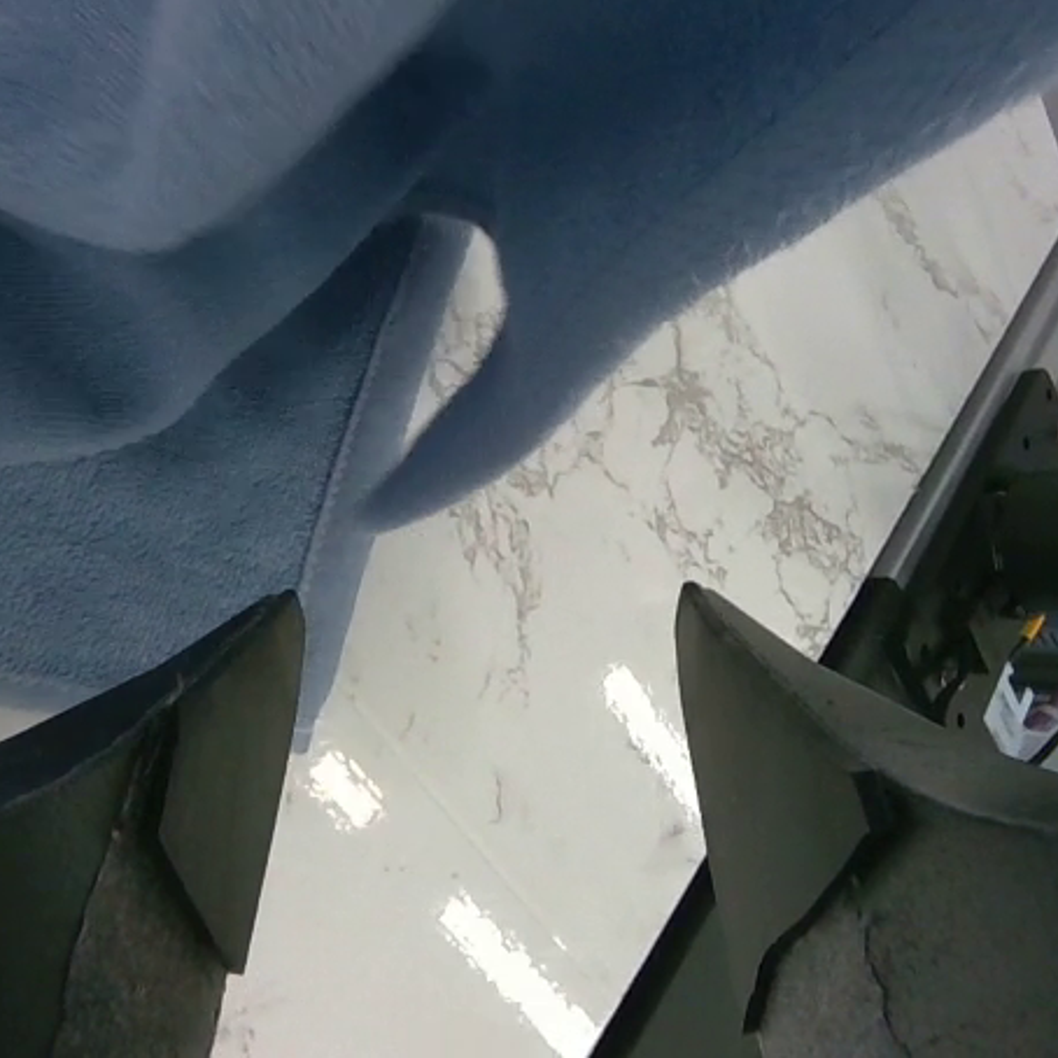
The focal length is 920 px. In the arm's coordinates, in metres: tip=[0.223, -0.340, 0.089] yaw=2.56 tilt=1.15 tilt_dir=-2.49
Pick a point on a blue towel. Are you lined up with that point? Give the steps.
Blue towel: at (92, 271)
Spot straight below the gripper: (289, 626)
Gap right in the picture ≈ -0.052 m
Gap up in the picture ≈ 0.065 m
Picture right, in the arm's axes = (cos(yaw), sin(yaw)) = (cos(2.56), sin(2.56)) = (-0.836, 0.549)
Picture up, in the arm's axes = (-sin(yaw), cos(yaw)) = (-0.549, -0.836)
Move = gap right × picture right + gap up × picture up = -0.052 × (-0.836, 0.549) + 0.065 × (-0.549, -0.836) = (0.008, -0.083) m
New position = tip + move = (0.223, -0.340) + (0.008, -0.083) = (0.231, -0.423) m
Length of the move = √(0.008² + (-0.083)²) = 0.083 m
Lined up (within 0.02 m)? 0.083 ≥ 0.02, so no
